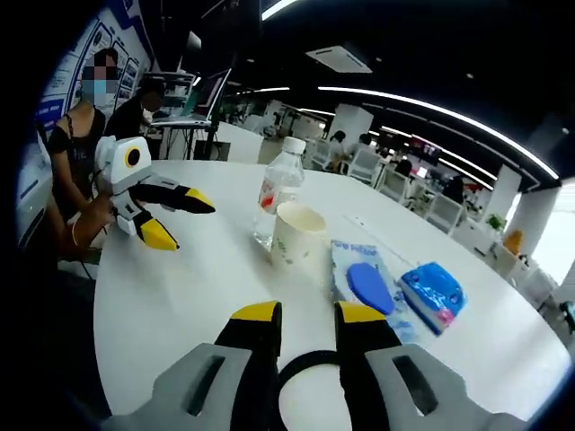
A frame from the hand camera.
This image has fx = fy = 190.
sensor-to-cup near (297, 241) distance: 244 millimetres.
sensor-to-blue lid near (365, 284) distance: 265 millimetres.
sensor-to-spot at pixel (403, 341) distance: 185 millimetres.
sensor-to-bright blue packet near (433, 295) distance: 249 millimetres.
sensor-to-spot at pixel (392, 209) distance: 802 millimetres.
sensor-to-spot at pixel (238, 222) distance: 359 millimetres.
